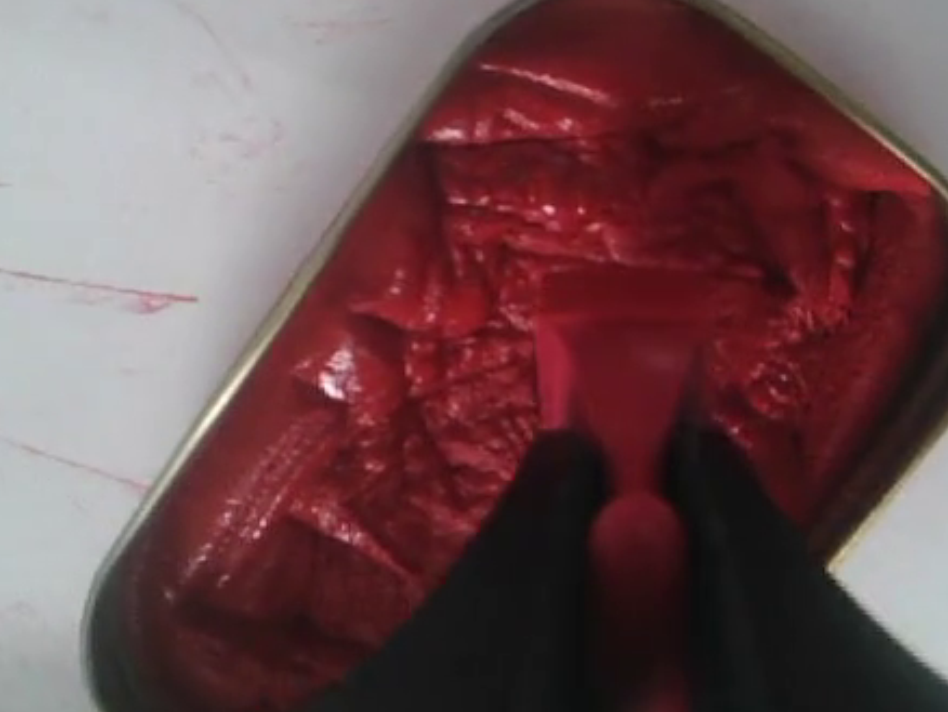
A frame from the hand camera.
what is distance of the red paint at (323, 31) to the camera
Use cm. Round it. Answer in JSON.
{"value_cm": 15}
